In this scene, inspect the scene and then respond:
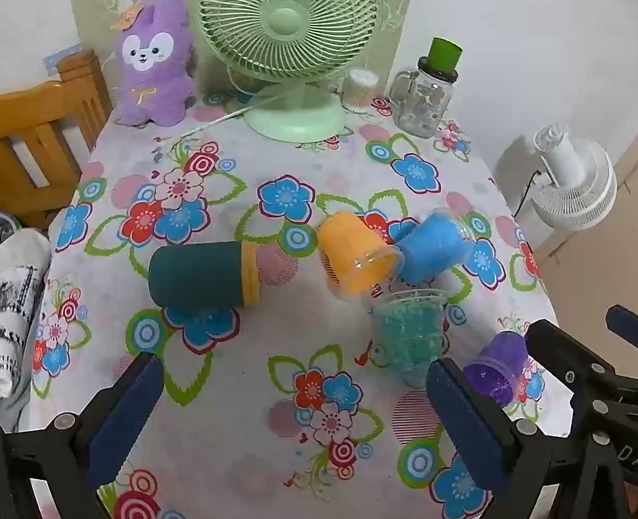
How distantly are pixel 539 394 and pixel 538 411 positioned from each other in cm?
2.4

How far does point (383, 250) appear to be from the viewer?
30.2cm

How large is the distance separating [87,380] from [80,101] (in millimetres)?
497

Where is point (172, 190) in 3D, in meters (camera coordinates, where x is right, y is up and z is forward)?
(-0.198, 0.096, 0.393)

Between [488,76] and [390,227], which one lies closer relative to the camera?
[390,227]

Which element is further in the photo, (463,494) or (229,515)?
(463,494)

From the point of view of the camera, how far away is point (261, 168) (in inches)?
17.16

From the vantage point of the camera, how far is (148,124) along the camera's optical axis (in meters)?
0.461

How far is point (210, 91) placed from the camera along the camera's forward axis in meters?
0.528

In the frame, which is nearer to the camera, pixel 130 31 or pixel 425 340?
pixel 425 340

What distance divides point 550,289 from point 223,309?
5.005 ft

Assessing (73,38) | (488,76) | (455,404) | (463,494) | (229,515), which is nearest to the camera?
(455,404)

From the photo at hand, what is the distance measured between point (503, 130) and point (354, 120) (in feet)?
1.631

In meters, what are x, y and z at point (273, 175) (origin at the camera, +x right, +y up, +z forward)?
(-0.063, 0.119, 0.432)

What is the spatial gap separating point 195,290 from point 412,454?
0.900 ft

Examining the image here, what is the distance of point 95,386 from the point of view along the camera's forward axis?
0.251 meters

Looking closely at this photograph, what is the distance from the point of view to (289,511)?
0.744ft

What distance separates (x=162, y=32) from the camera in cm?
35.2

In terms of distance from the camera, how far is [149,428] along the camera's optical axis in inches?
9.61

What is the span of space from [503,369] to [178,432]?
321 millimetres

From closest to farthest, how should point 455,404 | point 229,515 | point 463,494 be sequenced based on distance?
point 455,404 < point 229,515 < point 463,494

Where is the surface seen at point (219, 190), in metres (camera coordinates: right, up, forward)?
(-0.132, 0.093, 0.403)

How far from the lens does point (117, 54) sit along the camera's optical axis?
362mm
